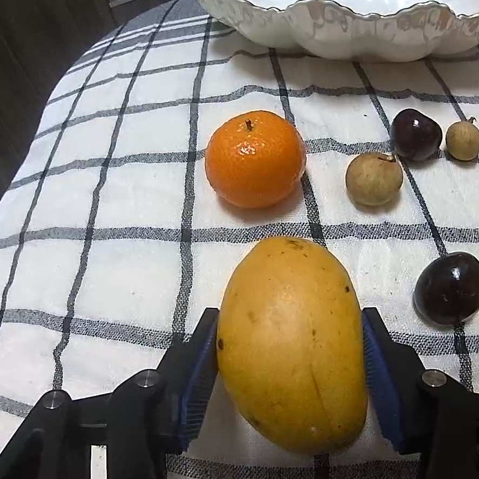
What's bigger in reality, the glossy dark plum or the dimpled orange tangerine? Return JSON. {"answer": "dimpled orange tangerine"}
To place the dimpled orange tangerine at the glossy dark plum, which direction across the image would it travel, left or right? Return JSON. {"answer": "right"}
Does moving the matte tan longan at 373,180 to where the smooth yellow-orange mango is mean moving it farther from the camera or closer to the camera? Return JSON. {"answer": "closer"}
